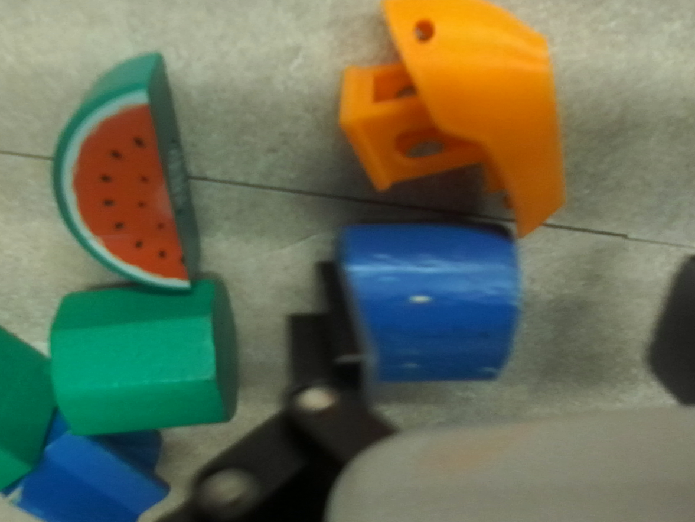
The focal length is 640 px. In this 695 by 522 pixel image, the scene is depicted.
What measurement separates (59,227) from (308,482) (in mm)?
100

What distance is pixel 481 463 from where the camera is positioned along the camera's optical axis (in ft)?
0.256

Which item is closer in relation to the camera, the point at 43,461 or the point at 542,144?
the point at 542,144

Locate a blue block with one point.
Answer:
[434,301]

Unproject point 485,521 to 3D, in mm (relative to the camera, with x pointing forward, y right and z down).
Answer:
(71, 15, 29)

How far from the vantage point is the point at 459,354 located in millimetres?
156

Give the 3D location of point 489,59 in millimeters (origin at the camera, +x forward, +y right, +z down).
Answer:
(119, 25, -36)

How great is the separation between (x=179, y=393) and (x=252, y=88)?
2.89 inches

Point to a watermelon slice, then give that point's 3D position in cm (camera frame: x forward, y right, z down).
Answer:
[130,187], at (13.3, -4.6, -1.6)

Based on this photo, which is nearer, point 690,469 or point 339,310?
point 690,469

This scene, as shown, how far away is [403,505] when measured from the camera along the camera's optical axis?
0.073m

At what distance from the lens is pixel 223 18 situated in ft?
0.438

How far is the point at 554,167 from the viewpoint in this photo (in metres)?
0.136

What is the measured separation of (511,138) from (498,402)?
4.58 inches

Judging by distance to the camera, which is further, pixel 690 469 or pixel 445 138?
pixel 445 138

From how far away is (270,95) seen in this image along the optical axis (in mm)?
145

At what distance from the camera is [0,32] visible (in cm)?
13.0

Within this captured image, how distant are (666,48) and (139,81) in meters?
0.113

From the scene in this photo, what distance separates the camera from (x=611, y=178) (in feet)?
0.551
